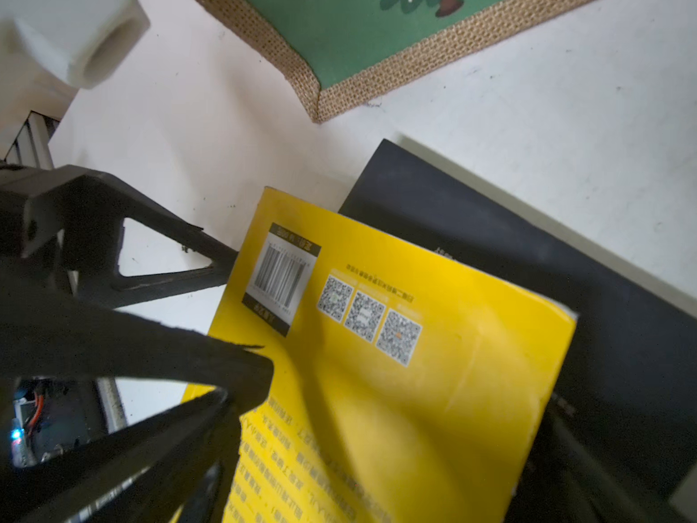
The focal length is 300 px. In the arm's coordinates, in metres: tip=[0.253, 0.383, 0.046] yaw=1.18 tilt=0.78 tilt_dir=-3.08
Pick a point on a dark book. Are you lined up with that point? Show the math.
Dark book: pixel (657, 378)
Where the gripper would land if lowered straight down: (384, 417)
Offset right in the image ≈ 0.079 m
Offset up in the image ≈ 0.013 m
Image right, in the arm's axes = (cos(yaw), sin(yaw)) = (cos(1.18), sin(1.18)) = (0.381, 0.925)
Image up, in the arm's axes = (-sin(yaw), cos(yaw)) = (-0.925, 0.381)
Move = offset right × image right + offset up × image up = 0.079 × (0.381, 0.925) + 0.013 × (-0.925, 0.381) = (0.018, 0.078) m
Target = tip + move = (0.253, 0.383) + (0.018, 0.078) = (0.271, 0.461) m
Length of the move = √(0.018² + 0.078²) = 0.080 m
Lined up (within 0.02 m)? 0.080 ≥ 0.02, so no
